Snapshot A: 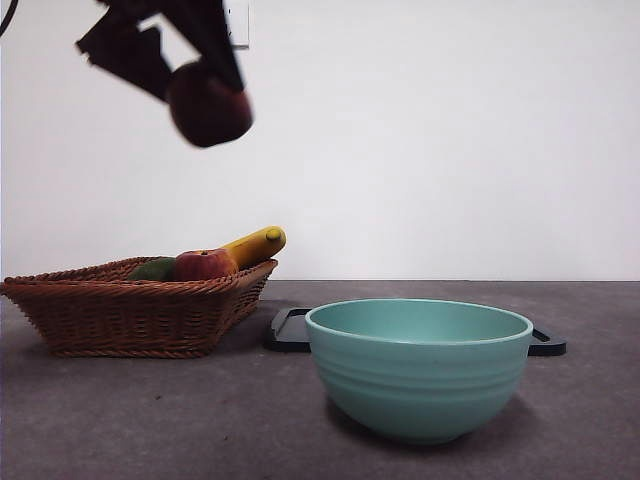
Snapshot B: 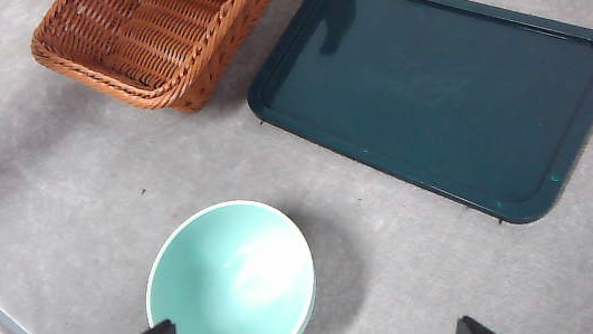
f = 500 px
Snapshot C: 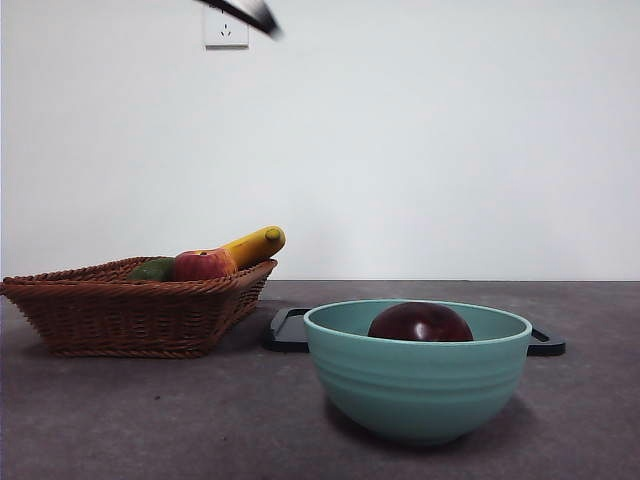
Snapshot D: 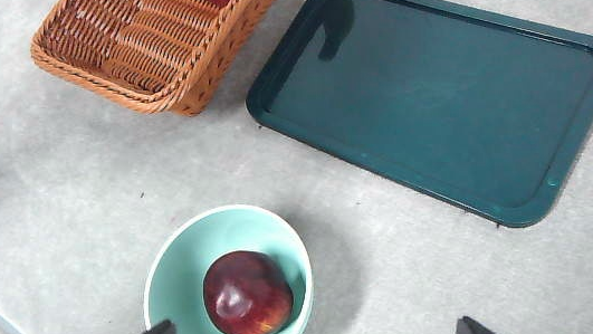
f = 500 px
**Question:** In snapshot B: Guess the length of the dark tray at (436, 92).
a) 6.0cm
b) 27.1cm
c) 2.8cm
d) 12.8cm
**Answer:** b) 27.1cm

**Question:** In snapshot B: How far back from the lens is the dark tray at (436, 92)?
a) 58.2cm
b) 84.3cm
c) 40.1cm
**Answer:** c) 40.1cm

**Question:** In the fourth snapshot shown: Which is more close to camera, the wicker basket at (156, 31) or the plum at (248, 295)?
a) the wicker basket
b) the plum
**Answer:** b) the plum

